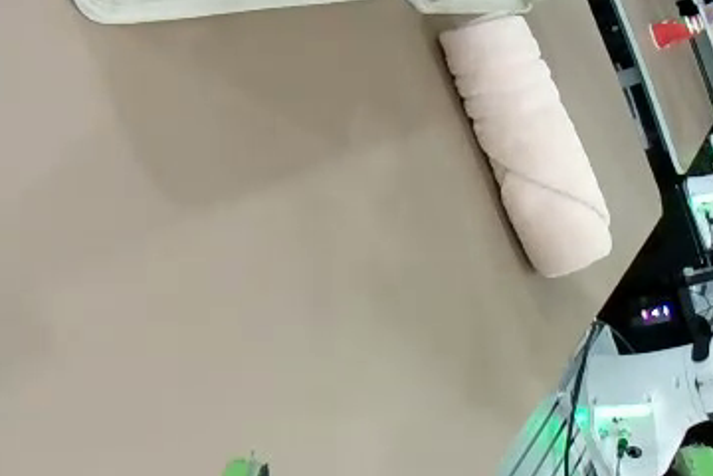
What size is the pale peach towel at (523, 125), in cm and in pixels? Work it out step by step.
Physical size ≈ 20.9 cm
Opposite edges: (482, 22), (580, 269)
Apparent size = √((580 - 482)² + (269 - 22)²) = 266 px
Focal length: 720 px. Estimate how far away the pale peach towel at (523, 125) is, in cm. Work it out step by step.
Distance from the camera = focal length × physical size / apparent size = 720 × 20.9 / 266 = 56.6 cm
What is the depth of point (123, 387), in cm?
25.2
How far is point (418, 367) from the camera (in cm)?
42.4
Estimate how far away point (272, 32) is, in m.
0.382
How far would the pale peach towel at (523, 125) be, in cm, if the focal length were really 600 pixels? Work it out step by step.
Distance from the camera = focal length × physical size / apparent size = 600 × 20.9 / 266 = 47.1 cm
